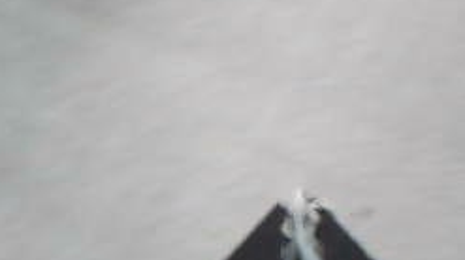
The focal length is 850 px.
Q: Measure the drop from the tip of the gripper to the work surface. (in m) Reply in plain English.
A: I'd estimate 0.298 m.
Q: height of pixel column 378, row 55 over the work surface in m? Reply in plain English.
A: It's 0.000 m up.
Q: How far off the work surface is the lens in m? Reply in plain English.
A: The camera is at 0.429 m.
